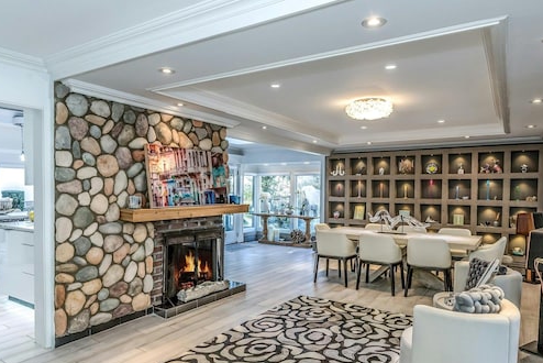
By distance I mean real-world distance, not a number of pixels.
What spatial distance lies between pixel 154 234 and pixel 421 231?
14.4 feet

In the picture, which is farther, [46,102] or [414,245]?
[414,245]

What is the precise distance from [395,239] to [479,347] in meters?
3.52

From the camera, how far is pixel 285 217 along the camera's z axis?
1025cm

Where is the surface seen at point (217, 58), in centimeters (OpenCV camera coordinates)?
(-39, -88, 281)

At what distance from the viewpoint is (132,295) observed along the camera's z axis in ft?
13.6

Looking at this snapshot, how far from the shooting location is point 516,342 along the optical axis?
2.34 m

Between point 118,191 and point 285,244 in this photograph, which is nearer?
point 118,191

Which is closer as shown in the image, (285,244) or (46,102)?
(46,102)

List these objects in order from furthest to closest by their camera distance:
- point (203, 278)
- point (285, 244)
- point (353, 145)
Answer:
point (285, 244)
point (353, 145)
point (203, 278)

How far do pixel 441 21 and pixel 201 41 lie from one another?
1.40 meters

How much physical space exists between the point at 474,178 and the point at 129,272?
6.50m

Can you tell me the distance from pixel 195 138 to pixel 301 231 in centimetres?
573

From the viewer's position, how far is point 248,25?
7.26ft

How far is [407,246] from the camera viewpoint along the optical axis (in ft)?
17.8

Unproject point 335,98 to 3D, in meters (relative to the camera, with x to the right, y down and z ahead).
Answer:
(0.76, -0.97, 4.57)

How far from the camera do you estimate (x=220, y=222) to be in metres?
5.36

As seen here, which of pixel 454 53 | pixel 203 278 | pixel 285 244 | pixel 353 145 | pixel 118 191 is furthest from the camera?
pixel 285 244

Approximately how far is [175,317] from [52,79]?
8.91 ft

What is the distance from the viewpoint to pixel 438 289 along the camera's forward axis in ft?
18.5

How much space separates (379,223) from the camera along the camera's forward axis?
23.6 ft

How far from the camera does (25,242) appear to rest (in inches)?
179

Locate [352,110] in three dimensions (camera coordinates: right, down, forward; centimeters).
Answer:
(94, -82, 450)
